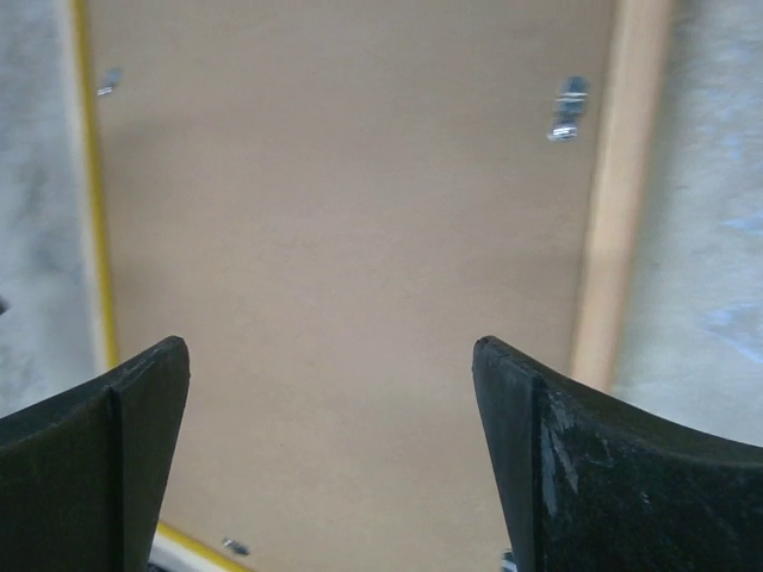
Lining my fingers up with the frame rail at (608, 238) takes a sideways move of 11.0 centimeters right.
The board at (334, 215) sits 13.4 centimeters from the gripper's fingertips.
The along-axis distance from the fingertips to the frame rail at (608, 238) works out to 6.4 centimeters.
